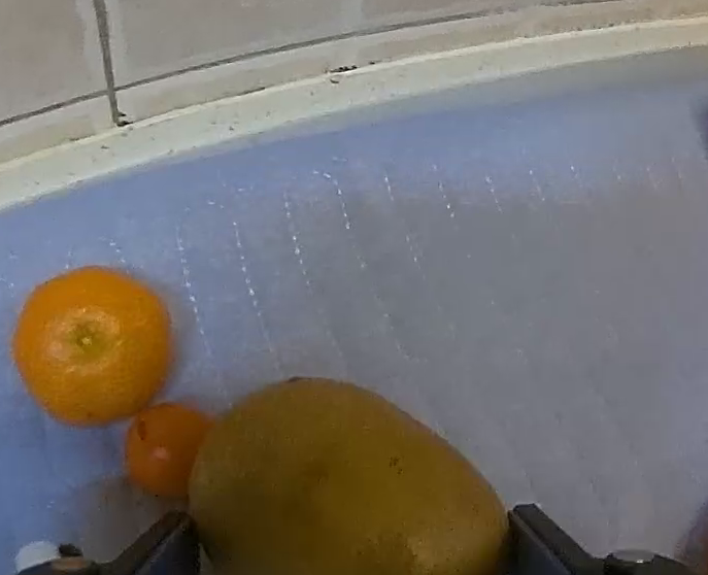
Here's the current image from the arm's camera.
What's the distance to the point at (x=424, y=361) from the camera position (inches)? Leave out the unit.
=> 8
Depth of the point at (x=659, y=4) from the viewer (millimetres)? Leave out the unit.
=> 288
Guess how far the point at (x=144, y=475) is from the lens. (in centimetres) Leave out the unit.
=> 17
